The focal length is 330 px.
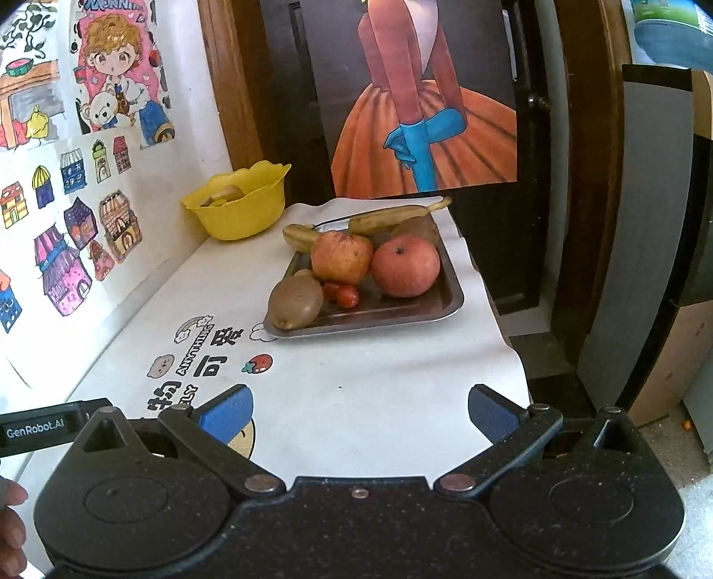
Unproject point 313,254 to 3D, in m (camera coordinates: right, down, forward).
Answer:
(-0.052, -0.058, 0.363)

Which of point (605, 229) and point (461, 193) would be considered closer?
point (605, 229)

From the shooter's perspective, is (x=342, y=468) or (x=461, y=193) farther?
(x=461, y=193)

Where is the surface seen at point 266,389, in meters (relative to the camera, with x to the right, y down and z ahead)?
(-0.083, 0.073, 0.280)

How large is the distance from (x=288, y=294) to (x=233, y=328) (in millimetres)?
92

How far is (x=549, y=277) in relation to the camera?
1.135 m

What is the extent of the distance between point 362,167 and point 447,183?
27.1 cm

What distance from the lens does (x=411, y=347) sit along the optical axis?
0.295 meters

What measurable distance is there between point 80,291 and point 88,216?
0.109 m

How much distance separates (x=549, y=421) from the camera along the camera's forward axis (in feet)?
0.248

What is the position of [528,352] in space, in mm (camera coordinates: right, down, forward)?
(609, 165, 1093)

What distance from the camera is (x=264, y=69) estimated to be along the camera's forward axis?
2.195 ft

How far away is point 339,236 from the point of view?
0.349m

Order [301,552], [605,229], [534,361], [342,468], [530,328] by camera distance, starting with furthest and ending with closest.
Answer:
1. [530,328]
2. [534,361]
3. [605,229]
4. [342,468]
5. [301,552]

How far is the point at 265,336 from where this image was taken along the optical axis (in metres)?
0.344

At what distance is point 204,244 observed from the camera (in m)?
0.626

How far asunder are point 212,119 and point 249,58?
0.172 meters

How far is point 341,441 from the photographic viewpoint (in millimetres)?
226

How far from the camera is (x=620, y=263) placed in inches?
25.13

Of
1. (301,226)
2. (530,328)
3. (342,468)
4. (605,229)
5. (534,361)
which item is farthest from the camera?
(530,328)

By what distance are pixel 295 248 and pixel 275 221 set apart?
17.4 centimetres

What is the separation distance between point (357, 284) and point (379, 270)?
1.44 inches
